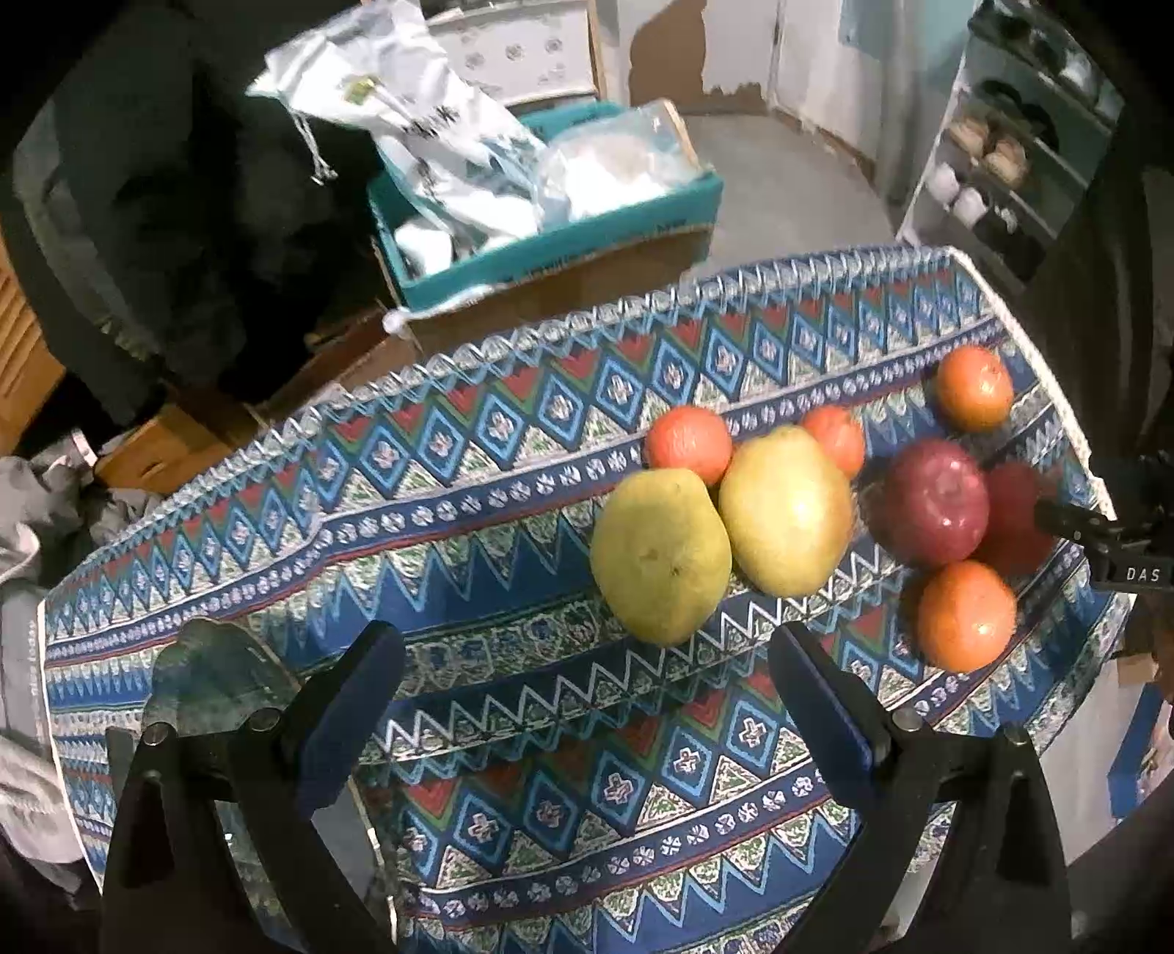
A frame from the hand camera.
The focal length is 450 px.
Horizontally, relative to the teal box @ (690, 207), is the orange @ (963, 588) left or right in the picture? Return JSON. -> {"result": "right"}
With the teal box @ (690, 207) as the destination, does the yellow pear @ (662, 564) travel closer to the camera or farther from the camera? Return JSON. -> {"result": "farther"}
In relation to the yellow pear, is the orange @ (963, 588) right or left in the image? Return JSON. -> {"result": "right"}
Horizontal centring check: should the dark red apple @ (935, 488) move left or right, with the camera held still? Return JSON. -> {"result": "left"}
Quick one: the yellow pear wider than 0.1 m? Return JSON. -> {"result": false}
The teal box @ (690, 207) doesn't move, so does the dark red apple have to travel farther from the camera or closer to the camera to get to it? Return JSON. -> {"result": "farther"}
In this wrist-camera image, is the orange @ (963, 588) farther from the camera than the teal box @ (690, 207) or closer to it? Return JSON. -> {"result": "closer"}
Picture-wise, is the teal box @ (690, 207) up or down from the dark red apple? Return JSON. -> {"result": "up"}
